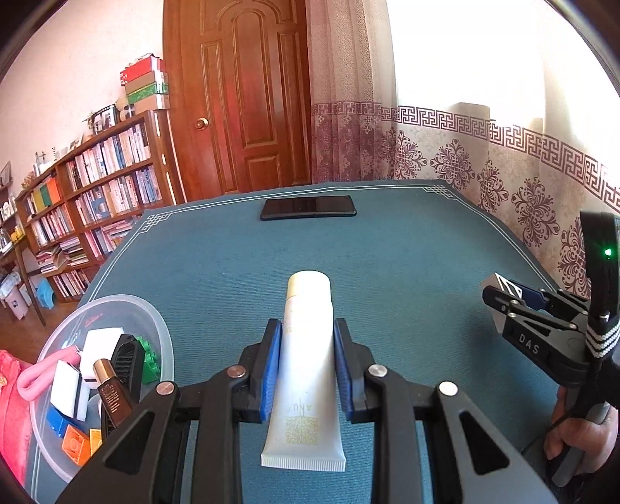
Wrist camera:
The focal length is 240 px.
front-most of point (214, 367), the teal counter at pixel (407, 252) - point (214, 367)
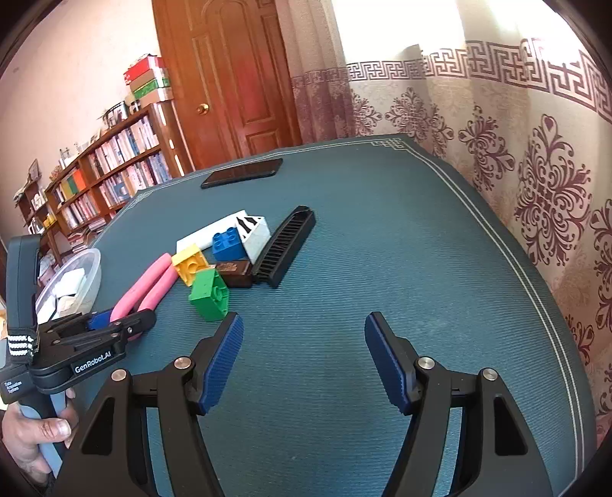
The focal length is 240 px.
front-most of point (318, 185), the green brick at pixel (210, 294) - the green brick at pixel (210, 294)
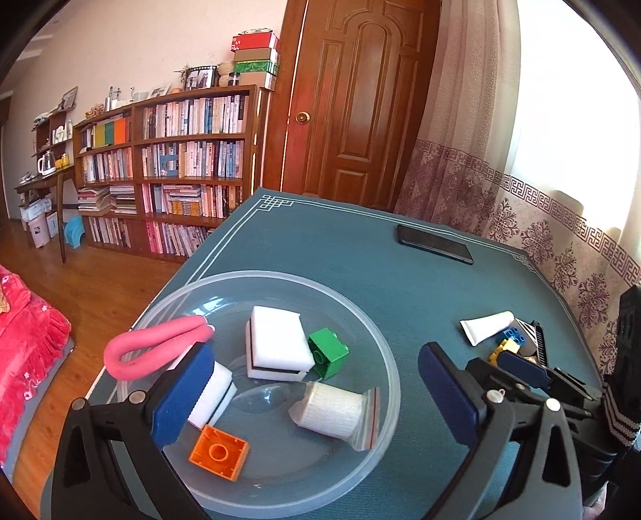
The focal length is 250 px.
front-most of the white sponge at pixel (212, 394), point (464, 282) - the white sponge at pixel (212, 394)
